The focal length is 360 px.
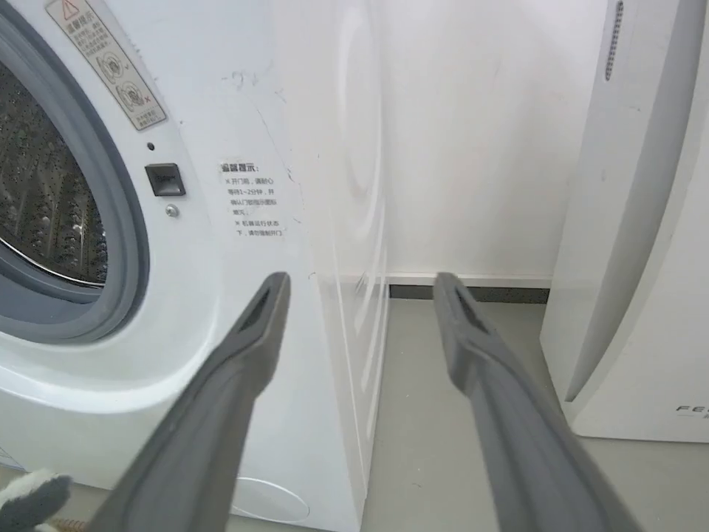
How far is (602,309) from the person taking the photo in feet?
1.496

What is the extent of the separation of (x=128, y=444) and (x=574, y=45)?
2.747 feet

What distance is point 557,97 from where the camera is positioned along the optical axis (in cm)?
59.7

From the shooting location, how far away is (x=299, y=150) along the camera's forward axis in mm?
205

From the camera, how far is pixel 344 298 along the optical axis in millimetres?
335

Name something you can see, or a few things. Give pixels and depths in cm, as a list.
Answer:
- white appliance (697, 258): 34.6 cm
- steel drum (11, 162): 52.7 cm
- grey door seal (122, 221): 26.4 cm

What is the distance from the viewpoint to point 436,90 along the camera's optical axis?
24.62 inches

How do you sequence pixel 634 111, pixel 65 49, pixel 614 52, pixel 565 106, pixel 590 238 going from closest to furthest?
1. pixel 65 49
2. pixel 634 111
3. pixel 614 52
4. pixel 590 238
5. pixel 565 106

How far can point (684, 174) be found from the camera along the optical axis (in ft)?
1.047

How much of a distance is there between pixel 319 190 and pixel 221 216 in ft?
0.213

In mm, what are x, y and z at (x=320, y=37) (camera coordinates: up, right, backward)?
(154, -23, -242)

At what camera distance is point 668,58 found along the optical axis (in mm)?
300

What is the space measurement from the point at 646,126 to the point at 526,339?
1.640ft

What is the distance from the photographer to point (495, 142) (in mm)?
655

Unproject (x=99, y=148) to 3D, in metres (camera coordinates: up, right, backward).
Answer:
(0.078, -0.169, -0.237)

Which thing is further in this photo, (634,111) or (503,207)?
(503,207)

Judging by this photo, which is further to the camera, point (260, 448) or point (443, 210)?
point (443, 210)

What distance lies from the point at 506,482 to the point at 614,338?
19.08 inches
